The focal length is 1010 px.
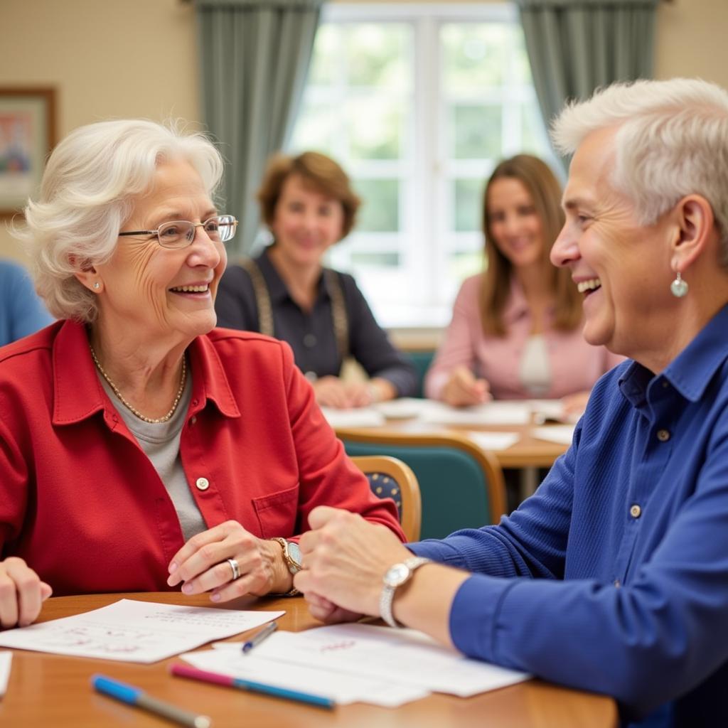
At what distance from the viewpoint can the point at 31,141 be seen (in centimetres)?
579

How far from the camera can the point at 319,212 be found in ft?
13.1

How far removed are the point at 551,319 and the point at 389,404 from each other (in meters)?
0.69

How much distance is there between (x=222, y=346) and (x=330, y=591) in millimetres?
741

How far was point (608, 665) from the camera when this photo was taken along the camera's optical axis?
3.31 feet

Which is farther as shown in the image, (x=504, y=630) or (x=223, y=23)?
(x=223, y=23)

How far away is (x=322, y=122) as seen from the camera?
19.7 feet

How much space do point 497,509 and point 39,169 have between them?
4.34 m

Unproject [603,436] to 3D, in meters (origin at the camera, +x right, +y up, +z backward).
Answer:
(0.33, -0.10, -1.40)

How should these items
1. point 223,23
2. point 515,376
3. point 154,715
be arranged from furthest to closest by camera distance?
1. point 223,23
2. point 515,376
3. point 154,715

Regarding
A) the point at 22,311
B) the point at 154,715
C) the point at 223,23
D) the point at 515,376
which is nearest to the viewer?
the point at 154,715

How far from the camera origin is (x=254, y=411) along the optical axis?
1.79 m

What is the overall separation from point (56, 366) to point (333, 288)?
2426mm

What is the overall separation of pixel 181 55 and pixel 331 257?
1.43 meters

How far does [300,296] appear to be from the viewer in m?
3.97

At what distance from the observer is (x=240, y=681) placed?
41.5 inches

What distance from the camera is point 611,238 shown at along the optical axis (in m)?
1.29

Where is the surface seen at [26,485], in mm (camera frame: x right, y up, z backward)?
(-527, -189, -1586)

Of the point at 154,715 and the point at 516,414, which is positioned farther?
the point at 516,414

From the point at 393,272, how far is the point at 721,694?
16.7 feet

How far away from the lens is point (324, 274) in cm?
407

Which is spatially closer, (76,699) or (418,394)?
(76,699)

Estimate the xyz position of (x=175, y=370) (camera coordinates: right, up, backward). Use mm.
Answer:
(-338, -12, -1822)
